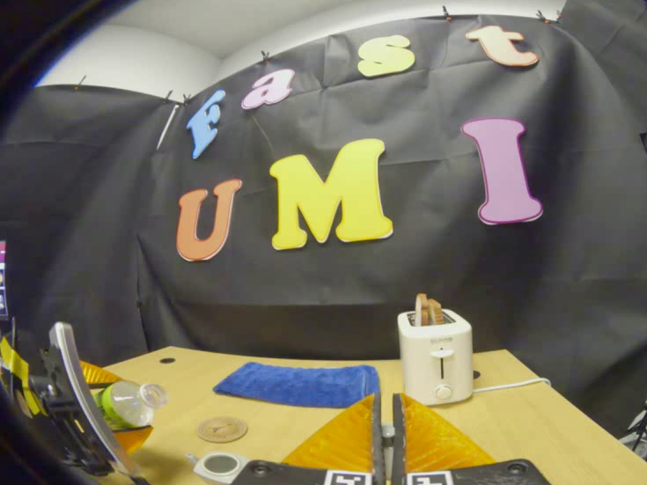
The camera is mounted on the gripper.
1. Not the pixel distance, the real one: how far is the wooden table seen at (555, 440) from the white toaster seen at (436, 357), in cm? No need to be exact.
24 cm
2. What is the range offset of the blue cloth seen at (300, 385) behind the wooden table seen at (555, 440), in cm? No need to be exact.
34 cm
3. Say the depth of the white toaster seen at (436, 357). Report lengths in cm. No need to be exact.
37 cm
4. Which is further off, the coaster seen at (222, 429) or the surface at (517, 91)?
The surface at (517, 91)
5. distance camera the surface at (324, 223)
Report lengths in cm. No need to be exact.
74 cm
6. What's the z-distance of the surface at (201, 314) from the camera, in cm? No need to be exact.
86 cm
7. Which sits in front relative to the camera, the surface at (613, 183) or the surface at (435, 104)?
The surface at (613, 183)
